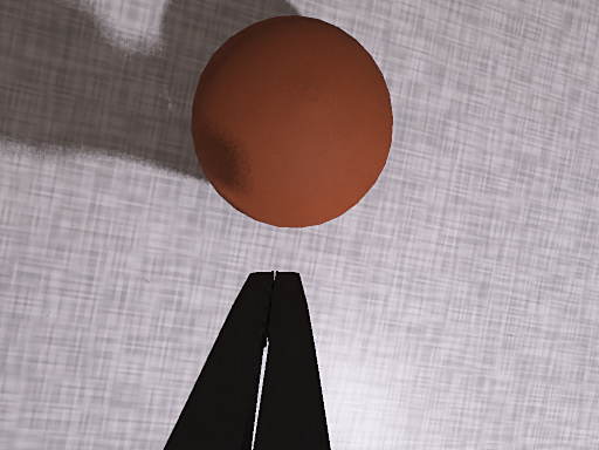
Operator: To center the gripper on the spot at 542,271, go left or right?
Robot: right
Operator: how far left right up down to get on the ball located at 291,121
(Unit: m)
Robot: 0.01 to the right, 0.05 up
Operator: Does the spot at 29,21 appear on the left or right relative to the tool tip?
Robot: left
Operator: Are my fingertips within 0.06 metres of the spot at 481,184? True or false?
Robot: false
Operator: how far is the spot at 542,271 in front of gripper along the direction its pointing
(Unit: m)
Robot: 0.06
